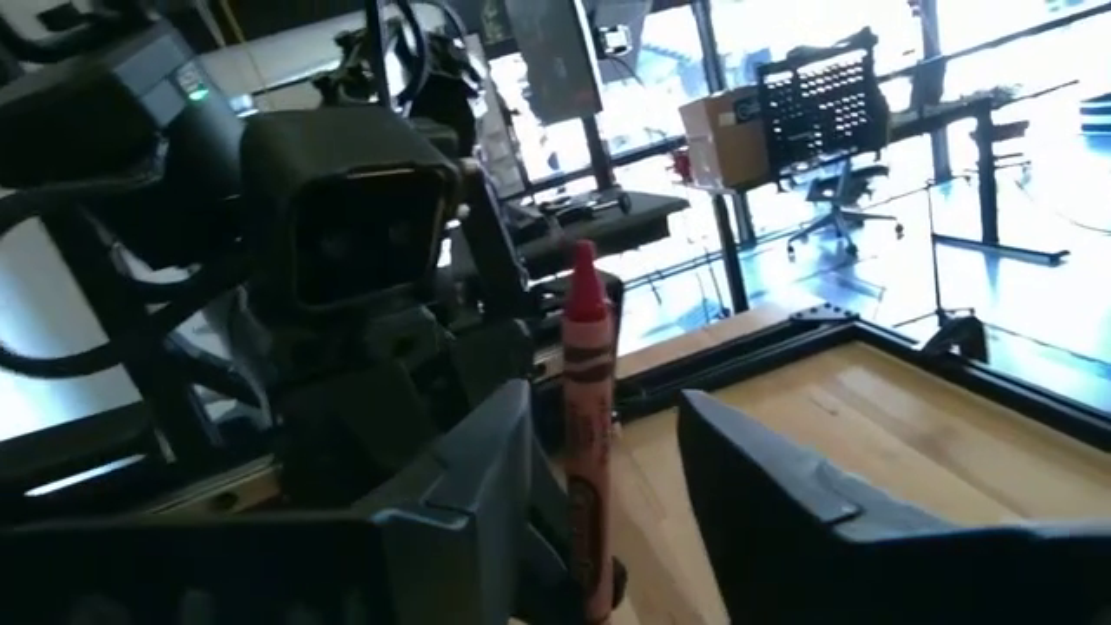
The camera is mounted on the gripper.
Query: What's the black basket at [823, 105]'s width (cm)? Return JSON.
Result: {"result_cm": 45.5}
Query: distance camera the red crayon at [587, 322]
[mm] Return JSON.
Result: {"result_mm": 93}
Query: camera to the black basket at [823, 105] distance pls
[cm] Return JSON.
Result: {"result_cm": 217.9}
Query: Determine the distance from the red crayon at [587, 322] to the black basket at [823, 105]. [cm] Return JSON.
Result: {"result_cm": 245.1}
